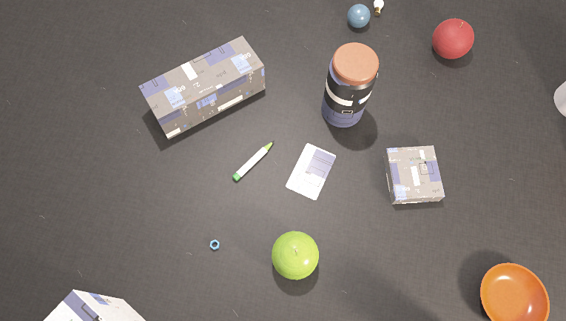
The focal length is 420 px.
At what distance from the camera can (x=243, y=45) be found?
68.7 cm

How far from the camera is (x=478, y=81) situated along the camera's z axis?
0.752 m

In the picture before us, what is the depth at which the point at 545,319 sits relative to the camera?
0.582 m

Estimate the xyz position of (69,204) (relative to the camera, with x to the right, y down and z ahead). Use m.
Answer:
(-0.333, 0.069, 0.658)

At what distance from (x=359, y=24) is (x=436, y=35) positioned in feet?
0.448

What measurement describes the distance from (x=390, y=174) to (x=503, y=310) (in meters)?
0.251

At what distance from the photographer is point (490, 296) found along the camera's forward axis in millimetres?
610

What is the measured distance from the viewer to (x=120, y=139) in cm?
70.1

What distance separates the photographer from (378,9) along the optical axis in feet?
2.598

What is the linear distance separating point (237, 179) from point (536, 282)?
46.8 cm

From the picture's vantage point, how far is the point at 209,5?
0.809 meters

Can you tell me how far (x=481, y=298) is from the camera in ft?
1.938

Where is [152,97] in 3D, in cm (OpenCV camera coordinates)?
(-20.2, -9.8, 64.8)

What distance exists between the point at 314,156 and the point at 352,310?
24.4 cm

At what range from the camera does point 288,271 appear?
575mm

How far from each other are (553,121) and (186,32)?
677mm

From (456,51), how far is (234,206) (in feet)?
1.530

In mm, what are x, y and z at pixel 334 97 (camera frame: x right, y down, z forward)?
(78, -96, 635)
